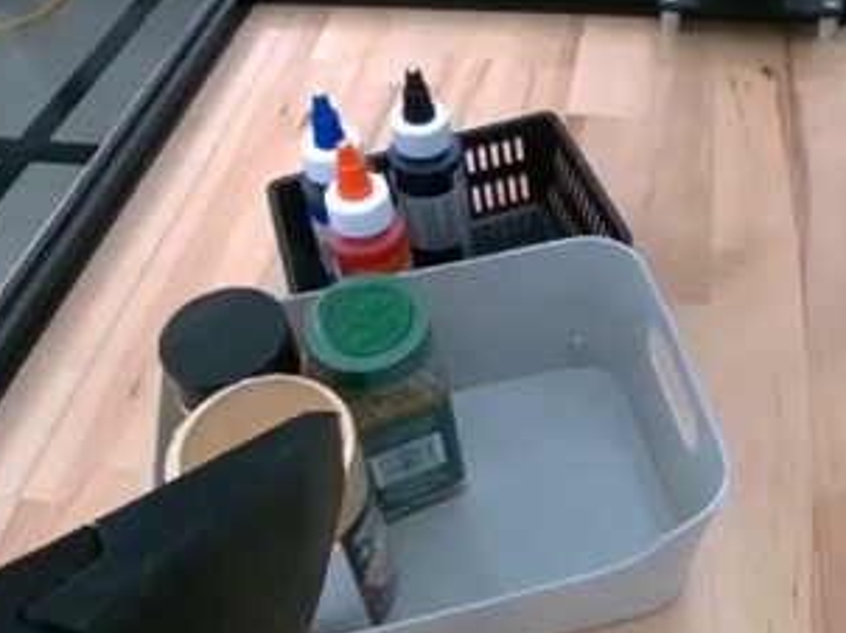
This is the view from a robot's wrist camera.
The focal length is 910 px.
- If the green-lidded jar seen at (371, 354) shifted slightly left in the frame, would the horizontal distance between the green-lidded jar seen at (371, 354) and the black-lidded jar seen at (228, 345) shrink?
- Yes.
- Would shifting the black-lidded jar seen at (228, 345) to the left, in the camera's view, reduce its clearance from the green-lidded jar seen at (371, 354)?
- No.
